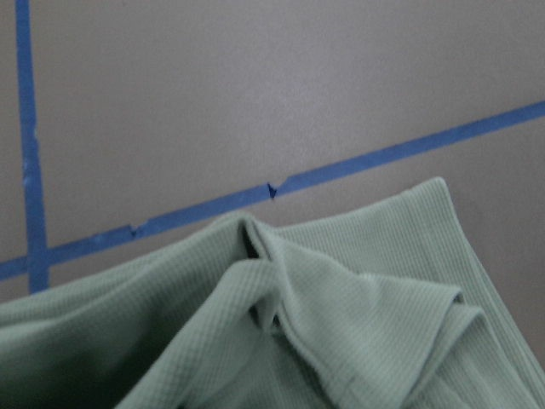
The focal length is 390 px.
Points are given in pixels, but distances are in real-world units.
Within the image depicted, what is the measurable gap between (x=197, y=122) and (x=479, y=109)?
0.176 meters

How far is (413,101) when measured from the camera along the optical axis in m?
0.248

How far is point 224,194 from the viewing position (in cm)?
21.8

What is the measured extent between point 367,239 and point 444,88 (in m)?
0.123

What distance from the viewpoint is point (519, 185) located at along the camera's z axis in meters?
0.219

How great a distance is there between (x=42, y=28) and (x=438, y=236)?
0.302 meters

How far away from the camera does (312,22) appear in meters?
0.284

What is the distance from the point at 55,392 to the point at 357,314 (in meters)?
0.137

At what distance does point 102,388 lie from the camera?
17.6 cm

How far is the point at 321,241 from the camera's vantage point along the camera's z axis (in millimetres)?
198

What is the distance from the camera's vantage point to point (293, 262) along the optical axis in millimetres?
188

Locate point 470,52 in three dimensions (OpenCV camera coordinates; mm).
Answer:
(134, -103, 268)

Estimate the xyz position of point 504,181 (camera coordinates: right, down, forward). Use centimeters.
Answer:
(12.9, -1.2, 22.0)

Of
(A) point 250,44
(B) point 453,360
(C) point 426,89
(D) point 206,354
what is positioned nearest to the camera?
(D) point 206,354

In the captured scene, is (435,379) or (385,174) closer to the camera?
(435,379)

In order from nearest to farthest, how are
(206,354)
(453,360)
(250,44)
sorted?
(206,354)
(453,360)
(250,44)

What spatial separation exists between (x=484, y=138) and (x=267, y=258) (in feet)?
0.500

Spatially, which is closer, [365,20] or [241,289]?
[241,289]

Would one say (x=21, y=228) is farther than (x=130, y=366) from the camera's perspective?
Yes

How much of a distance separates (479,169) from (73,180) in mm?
231

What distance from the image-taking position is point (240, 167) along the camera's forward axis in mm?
227

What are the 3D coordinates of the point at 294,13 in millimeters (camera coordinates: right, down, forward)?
(15, -139, 289)

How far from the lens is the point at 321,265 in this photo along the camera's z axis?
0.189 meters
